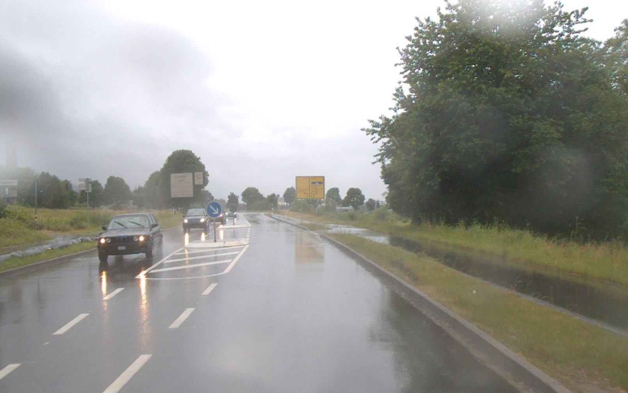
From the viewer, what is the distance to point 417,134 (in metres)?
34.5

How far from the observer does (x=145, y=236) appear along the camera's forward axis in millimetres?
20350

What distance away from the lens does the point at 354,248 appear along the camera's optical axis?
2072 centimetres

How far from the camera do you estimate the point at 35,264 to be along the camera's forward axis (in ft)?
59.4

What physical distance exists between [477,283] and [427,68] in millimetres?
26398

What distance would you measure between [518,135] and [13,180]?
28053 mm

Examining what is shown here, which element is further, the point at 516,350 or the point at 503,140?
the point at 503,140

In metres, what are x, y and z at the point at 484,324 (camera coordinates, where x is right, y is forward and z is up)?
(2.05, 7.54, -1.46)

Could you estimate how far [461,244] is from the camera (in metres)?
22.9

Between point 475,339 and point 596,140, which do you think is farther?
point 596,140

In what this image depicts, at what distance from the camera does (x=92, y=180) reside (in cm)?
4267

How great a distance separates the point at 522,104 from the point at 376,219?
15.4 metres

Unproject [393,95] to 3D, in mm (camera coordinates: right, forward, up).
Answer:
(4942, 39554, 6009)

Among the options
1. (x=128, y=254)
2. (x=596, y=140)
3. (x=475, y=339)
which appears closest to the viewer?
(x=475, y=339)

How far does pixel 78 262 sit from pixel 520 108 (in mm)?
22169

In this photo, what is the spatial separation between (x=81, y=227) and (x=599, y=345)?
42263mm

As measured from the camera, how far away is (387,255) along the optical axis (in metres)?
17.6

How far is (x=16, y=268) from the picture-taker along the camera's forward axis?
16528mm

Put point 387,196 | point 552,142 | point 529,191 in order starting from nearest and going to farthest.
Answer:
point 552,142, point 529,191, point 387,196

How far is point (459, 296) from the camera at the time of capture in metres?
9.84

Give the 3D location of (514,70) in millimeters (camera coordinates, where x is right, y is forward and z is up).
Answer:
(9963, 31260, 5930)

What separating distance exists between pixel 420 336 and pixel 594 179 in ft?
96.9

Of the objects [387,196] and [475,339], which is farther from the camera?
[387,196]
